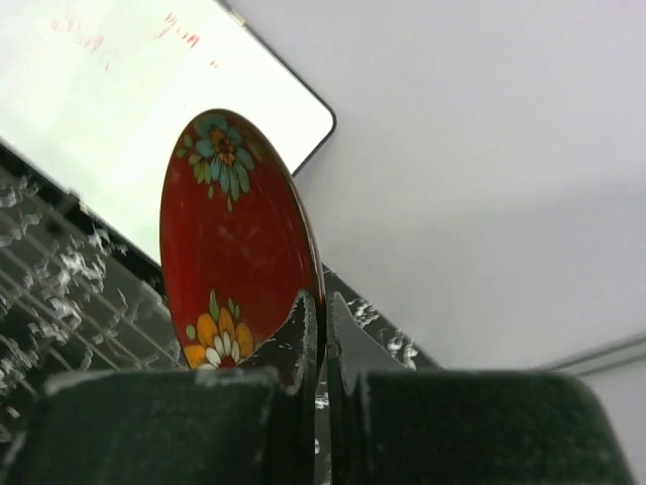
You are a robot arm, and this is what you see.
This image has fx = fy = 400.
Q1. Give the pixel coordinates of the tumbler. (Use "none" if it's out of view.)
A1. none

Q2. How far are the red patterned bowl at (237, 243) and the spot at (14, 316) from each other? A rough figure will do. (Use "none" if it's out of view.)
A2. approximately 31 centimeters

